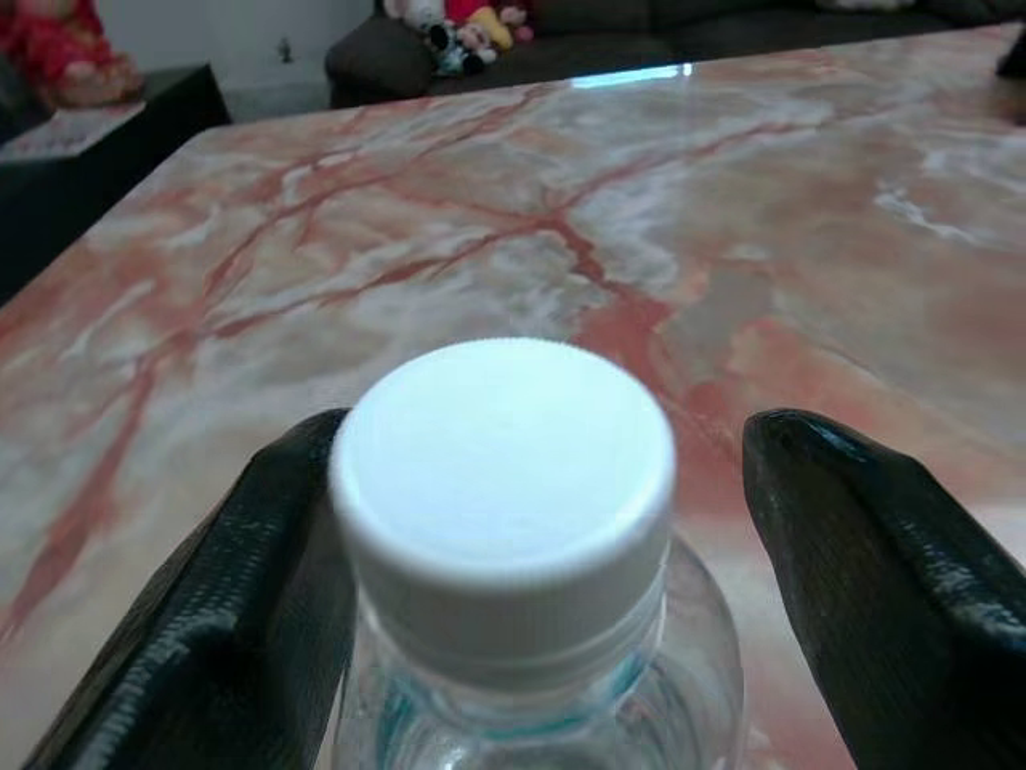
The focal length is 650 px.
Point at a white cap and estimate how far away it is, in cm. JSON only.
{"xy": [504, 474], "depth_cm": 6.1}
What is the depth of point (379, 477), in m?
0.064
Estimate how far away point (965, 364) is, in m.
0.255
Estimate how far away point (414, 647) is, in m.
0.065
